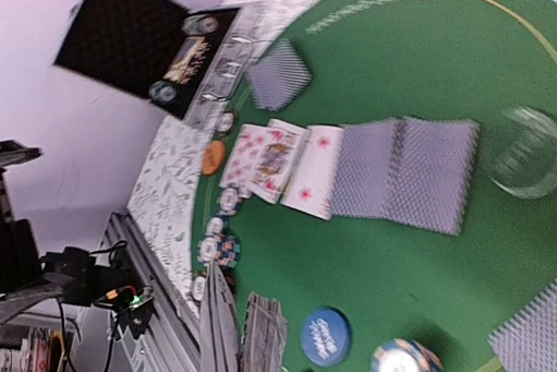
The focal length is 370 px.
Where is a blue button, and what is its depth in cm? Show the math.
Location: (327, 336)
Edge pixels: (325, 308), (325, 366)
Span in the image = 366 − 308 = 58 px
Real span ≈ 4.8 cm
Distance = focal length × real span / span in the image = 370 × 4.8 / 58 = 30.6 cm
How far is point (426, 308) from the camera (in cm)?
23.8
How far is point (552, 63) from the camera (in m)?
0.19
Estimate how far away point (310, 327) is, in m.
0.31
